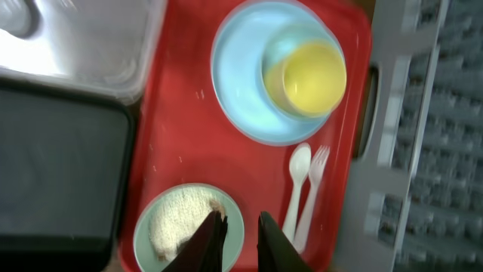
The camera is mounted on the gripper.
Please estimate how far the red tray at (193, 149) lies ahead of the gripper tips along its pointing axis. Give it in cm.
19.9 centimetres ahead.
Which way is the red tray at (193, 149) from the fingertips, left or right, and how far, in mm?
Just about 61 millimetres left.
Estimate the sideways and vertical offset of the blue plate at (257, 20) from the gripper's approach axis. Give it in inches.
The alignment correction needed for the blue plate at (257, 20) in gripper coordinates is 0.8 inches right and 2.7 inches up.
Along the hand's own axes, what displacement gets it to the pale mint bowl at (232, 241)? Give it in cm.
Move 1.2 centimetres left, 17.8 centimetres down and 14.4 centimetres forward.
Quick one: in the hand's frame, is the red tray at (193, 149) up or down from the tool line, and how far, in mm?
The TCP, moving up or down in the gripper frame to center on the red tray at (193, 149), needs to go 79 millimetres down.
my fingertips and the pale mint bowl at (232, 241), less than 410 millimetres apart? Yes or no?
yes
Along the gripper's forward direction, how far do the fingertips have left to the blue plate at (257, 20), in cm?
28.2 centimetres ahead.
